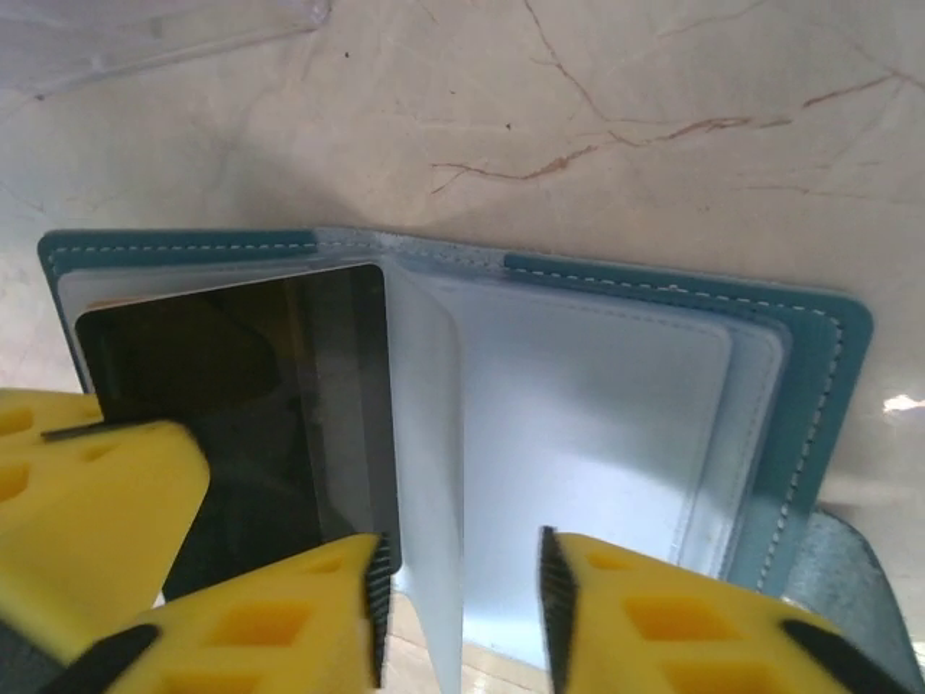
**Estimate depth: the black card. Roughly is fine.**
around 112 millimeters

